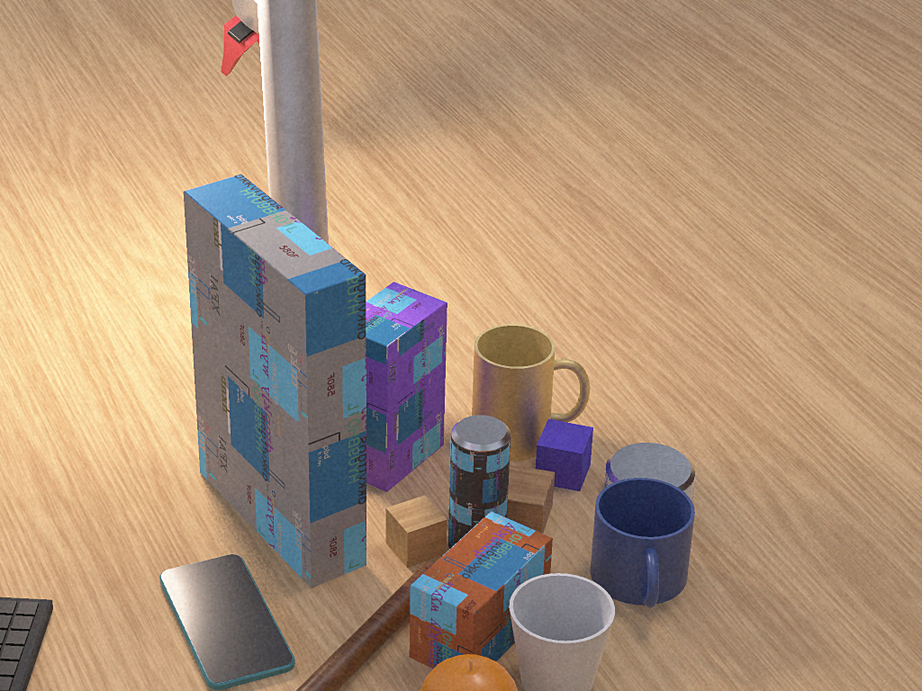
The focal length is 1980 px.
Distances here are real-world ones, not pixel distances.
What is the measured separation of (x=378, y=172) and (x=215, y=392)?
671mm

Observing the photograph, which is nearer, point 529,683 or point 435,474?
point 529,683

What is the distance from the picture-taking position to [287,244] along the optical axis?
1666mm

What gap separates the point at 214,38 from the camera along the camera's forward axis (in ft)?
8.978

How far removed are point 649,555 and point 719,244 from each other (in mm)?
669

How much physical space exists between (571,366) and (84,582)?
50.5 cm

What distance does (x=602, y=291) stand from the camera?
7.245 feet

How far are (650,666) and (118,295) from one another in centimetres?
79.1

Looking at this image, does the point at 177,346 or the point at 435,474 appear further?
the point at 177,346

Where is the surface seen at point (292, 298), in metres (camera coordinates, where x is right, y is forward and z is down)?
(-0.138, 1.623, -0.039)

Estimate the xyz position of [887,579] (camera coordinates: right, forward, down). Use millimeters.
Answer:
(388, 1803, 214)

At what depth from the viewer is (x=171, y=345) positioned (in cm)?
209.6

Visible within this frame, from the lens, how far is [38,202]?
7.682ft

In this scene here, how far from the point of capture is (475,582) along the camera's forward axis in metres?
1.659

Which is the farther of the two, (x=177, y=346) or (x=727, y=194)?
(x=727, y=194)

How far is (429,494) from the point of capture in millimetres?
1892

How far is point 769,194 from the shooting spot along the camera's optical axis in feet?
7.885
